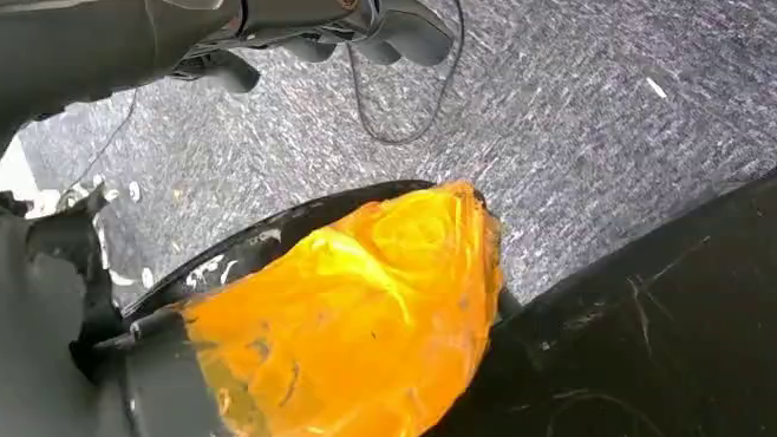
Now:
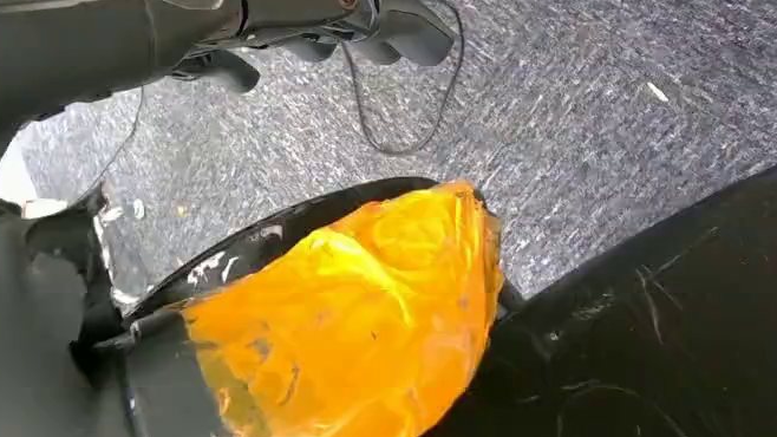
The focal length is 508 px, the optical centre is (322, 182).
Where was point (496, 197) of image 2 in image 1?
[491, 188]
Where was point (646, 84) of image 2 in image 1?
[645, 79]
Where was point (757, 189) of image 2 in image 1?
[750, 199]
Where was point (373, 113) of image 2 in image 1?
[371, 102]
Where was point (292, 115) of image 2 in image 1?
[289, 100]
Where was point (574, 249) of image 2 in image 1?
[567, 242]
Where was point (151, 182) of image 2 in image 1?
[148, 165]
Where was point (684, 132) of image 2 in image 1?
[680, 129]
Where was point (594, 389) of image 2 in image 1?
[583, 398]
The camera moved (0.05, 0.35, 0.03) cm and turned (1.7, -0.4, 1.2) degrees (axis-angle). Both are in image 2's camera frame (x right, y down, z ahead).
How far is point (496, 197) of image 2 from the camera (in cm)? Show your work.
Match in image 1: (491, 188)
Lens distortion: small
With the camera's turn undone = (491, 188) rotated by (-1.7, 0.4, -1.2) degrees = (495, 200)
Shift in y = 200 - 197 = 3 px, too small to triangulate
Depth by eye ~ 61.3 cm
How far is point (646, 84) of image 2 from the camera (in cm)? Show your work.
Match in image 1: (645, 79)
Lens distortion: small
With the camera's turn undone = (645, 79) rotated by (-1.7, 0.4, -1.2) degrees = (646, 87)
Shift in y = 87 - 84 = 3 px, too small to triangulate
Depth by eye ~ 50.4 cm
